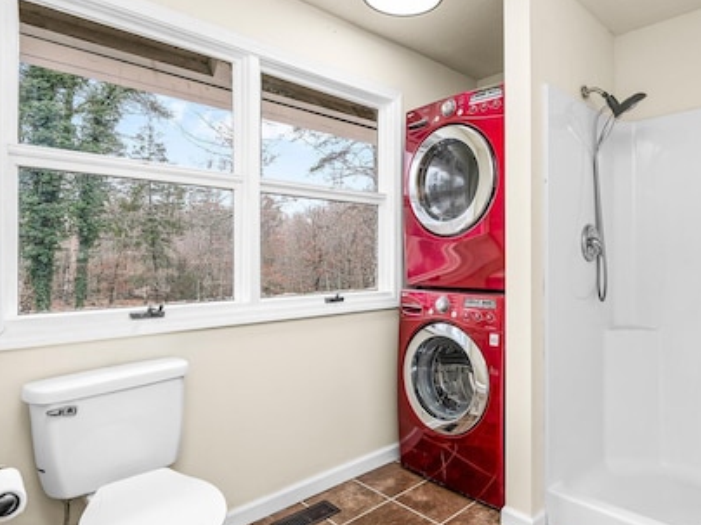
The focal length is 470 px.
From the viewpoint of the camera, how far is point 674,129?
2.22 m

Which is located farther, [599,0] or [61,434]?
[599,0]

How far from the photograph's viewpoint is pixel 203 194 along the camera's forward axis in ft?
7.09

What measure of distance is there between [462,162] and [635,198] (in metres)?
1.02

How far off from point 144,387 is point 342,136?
158 centimetres

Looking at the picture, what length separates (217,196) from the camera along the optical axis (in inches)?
86.5

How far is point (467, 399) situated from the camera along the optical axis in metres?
2.41

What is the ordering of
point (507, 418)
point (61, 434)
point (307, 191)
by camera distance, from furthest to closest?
point (307, 191)
point (507, 418)
point (61, 434)

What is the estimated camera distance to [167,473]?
1770 mm

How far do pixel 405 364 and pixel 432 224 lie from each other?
787mm

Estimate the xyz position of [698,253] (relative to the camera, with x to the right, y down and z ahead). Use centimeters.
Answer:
(178, -4, 215)

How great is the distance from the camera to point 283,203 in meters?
2.41

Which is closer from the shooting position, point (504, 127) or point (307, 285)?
point (504, 127)

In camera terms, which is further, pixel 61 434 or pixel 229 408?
pixel 229 408

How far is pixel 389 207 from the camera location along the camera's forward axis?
275 cm

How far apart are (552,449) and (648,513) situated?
0.51m

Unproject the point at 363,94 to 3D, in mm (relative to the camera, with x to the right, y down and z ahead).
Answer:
(88, -952, 2631)

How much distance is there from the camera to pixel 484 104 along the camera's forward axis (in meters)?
2.14

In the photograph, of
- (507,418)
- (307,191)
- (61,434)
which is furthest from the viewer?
(307,191)

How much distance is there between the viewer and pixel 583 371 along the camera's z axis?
220 cm

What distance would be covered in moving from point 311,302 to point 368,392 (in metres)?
0.65

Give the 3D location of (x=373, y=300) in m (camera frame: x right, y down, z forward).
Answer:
(0.15, 0.21, 2.66)

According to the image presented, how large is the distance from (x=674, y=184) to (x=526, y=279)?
43.3 inches
